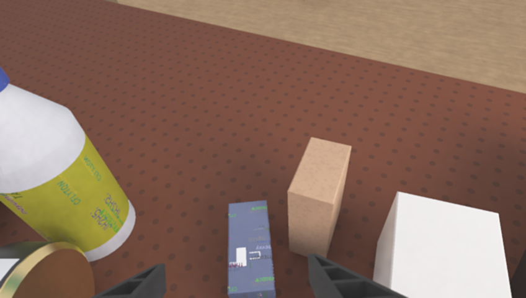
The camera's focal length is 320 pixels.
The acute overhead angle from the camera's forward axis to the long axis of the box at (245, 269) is 0°.
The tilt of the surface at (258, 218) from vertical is 90°.
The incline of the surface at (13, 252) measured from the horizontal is 32°.
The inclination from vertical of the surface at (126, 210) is 0°.
